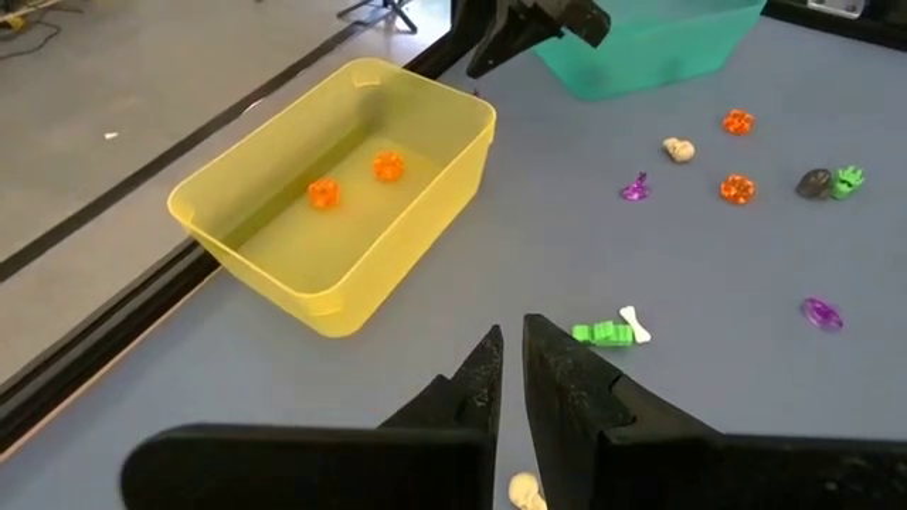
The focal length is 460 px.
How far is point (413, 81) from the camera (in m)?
0.337
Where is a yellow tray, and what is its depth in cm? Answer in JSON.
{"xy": [326, 261], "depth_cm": 31.8}
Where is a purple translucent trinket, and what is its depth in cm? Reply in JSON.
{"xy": [819, 312], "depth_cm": 29.5}
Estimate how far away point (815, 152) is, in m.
0.387
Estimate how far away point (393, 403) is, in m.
0.263
